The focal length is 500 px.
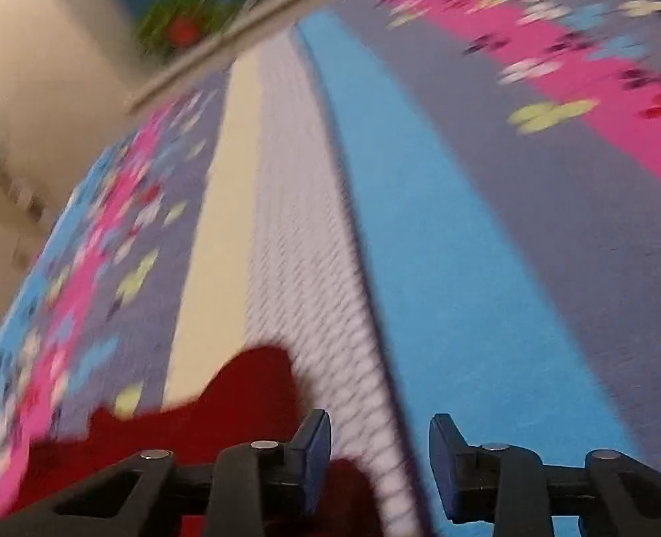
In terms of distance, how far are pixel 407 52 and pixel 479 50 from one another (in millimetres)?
143

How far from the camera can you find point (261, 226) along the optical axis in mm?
516

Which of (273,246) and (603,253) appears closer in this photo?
(603,253)

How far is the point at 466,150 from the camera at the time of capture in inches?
16.66

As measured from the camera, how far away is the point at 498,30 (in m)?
0.611

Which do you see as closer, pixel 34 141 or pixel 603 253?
pixel 603 253

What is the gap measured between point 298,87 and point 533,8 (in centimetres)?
40.3

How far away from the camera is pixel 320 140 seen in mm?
597

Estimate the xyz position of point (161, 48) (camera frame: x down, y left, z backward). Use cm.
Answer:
(-94.7, 73.8, -192.9)

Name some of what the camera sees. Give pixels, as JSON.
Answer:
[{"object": "red garment", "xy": [244, 401]}]

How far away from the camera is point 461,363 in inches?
10.52

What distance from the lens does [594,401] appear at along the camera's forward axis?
20.9 centimetres

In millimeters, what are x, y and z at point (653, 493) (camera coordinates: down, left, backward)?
(38, -55, -66)

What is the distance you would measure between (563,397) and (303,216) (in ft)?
1.034

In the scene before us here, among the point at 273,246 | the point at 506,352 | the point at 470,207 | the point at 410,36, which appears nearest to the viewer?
the point at 506,352

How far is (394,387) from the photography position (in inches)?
10.95

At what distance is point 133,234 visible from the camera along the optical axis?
742mm

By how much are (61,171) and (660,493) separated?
2.246 meters
